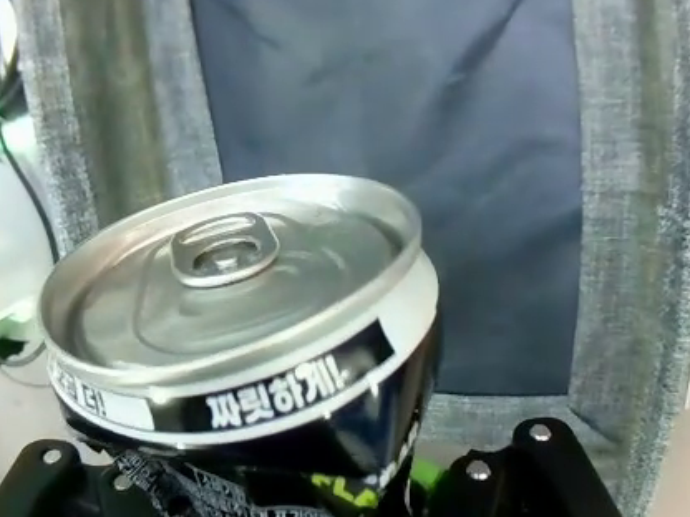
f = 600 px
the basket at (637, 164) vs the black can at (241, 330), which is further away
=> the basket
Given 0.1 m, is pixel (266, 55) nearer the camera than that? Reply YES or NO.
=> NO
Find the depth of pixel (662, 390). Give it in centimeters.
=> 17.9 cm
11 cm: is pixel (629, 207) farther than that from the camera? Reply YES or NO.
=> YES
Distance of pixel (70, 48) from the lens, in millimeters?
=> 196 mm
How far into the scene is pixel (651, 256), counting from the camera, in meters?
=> 0.222 m
